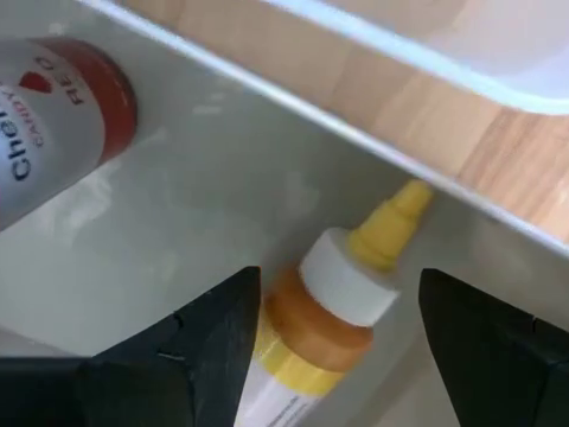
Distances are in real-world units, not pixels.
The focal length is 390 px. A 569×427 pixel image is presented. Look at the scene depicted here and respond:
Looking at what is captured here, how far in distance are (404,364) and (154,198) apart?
0.363 feet

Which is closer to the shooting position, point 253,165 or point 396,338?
point 253,165

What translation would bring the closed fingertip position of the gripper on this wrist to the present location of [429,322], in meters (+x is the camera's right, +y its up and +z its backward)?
(0.022, -0.008, 0.012)

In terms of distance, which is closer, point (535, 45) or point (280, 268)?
point (535, 45)

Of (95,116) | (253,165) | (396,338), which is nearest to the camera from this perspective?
(95,116)

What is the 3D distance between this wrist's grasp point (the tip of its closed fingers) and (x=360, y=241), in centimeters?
1.4

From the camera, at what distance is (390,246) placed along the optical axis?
10.8 centimetres

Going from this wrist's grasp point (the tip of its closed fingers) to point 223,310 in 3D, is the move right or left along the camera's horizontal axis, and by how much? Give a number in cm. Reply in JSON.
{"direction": "left", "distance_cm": 2.8}

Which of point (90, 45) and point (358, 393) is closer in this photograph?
point (90, 45)

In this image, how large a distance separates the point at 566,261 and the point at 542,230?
1.7 cm

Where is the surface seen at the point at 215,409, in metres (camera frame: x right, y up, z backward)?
(-0.013, -0.036, -0.071)

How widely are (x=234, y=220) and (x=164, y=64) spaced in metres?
0.051

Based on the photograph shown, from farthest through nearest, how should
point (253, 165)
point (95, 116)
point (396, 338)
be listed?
point (396, 338)
point (253, 165)
point (95, 116)

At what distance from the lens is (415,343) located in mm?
142

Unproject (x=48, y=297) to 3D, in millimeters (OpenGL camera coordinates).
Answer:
(-87, -31, -144)

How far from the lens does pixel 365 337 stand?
0.353ft

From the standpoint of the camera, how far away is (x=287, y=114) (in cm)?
11.4

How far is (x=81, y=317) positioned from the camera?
14.7cm

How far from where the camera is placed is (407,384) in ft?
0.483

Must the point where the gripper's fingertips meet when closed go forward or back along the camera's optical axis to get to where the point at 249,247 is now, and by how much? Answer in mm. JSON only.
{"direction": "forward", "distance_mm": 23}

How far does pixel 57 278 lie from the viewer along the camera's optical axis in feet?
0.460

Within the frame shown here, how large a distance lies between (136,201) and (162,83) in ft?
0.127

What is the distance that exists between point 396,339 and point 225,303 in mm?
87

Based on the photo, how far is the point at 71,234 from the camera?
5.23 inches

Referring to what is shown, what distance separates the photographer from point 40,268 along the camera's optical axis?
13.9cm

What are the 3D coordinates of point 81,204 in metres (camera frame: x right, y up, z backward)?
(-0.067, 0.003, -0.129)

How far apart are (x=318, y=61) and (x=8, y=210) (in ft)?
0.274
